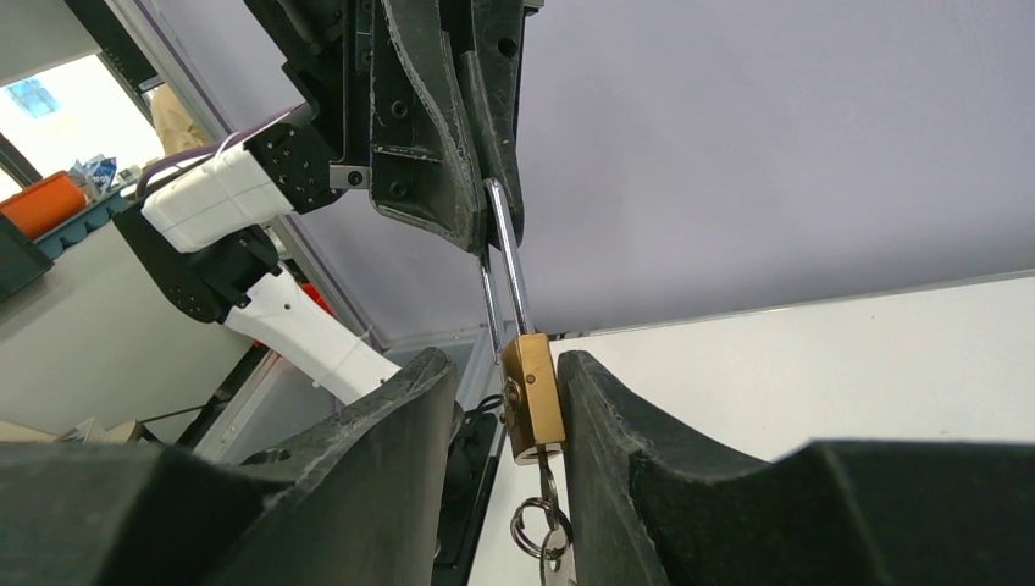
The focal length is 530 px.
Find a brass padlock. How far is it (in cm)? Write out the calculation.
Location: (533, 418)
Opposite edges: (519, 336), (539, 453)
Apparent span = sqrt((539 - 519)^2 + (453 - 336)^2) = 119 px
Physical span: about 2.7 cm
Depth = focal length * physical span / apparent span = 530 * 2.7 / 119 = 12.0 cm
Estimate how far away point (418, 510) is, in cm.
9.4
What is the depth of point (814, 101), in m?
0.553
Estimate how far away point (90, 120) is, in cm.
241.3
